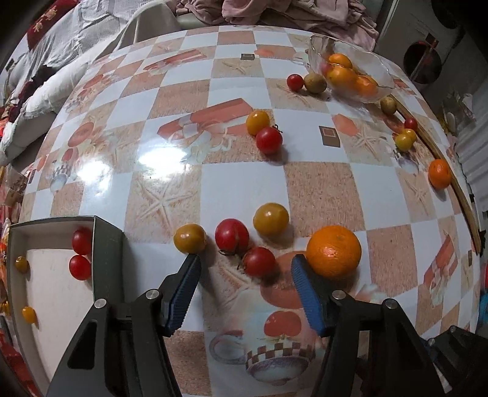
The z-distance from the camera to the red cherry tomato at 259,261 is 4.3in.
The true width of the red cherry tomato at 259,261 is 0.8in.
Measured point to point, the large orange at 334,252 and the red cherry tomato at 259,261 are 1.8in apart.
The dark-walled box at 107,244 is at a depth of 4.1in.
